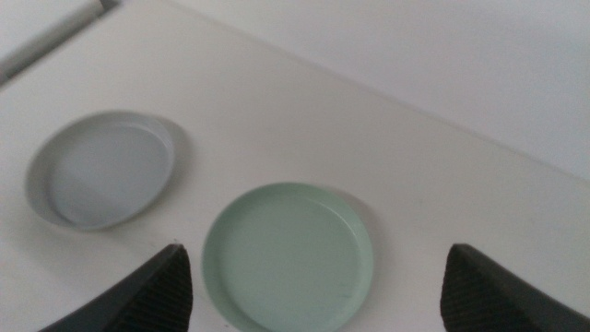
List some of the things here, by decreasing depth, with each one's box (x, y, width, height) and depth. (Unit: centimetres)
gray plate: [26, 112, 149, 118]; 55.1 cm
green plate: [202, 184, 171, 148]; 47.2 cm

